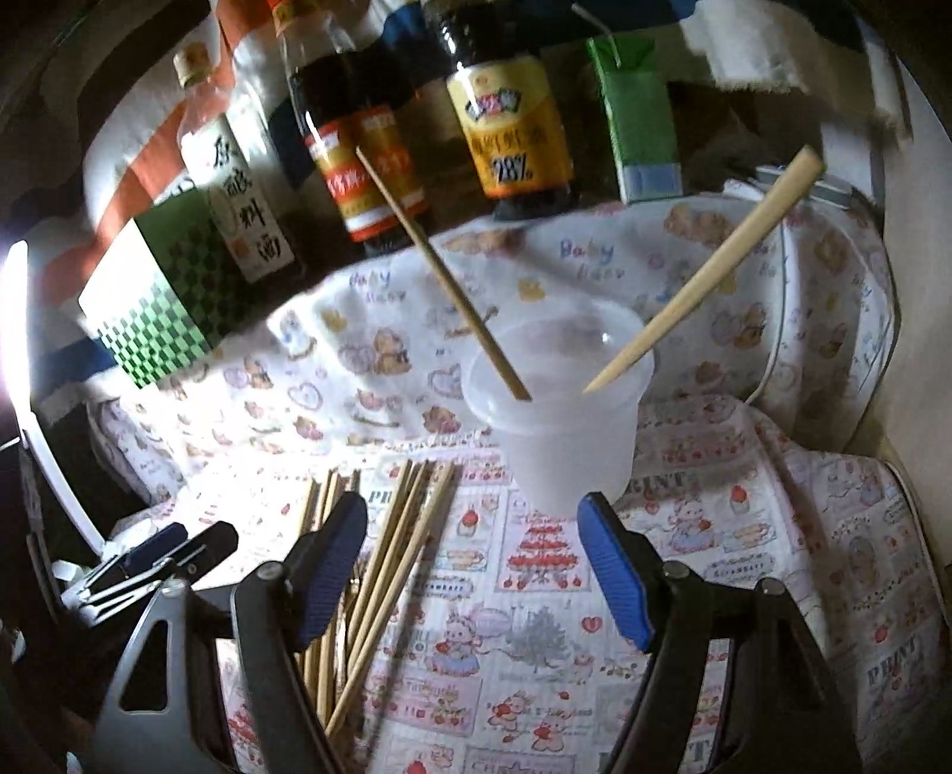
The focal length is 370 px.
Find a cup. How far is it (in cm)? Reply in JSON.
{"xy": [566, 445], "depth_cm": 15.3}
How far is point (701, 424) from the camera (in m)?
0.225
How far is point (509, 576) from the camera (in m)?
0.191
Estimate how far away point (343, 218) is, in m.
0.215
